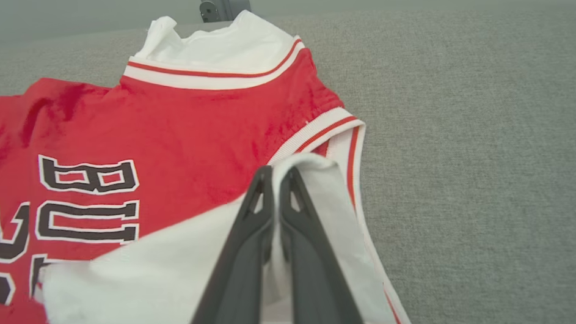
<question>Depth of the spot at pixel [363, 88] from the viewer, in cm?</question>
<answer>About 22.7 cm.</answer>
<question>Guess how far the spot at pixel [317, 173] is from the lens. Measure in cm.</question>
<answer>I'd say 10.8 cm.</answer>
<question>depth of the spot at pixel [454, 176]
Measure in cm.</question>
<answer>The spot at pixel [454, 176] sits about 18.4 cm away.</answer>
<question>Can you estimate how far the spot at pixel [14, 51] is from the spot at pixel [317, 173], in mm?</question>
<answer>393 mm</answer>
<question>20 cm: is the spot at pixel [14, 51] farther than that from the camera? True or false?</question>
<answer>true</answer>
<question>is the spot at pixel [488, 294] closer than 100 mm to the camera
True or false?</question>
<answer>false</answer>
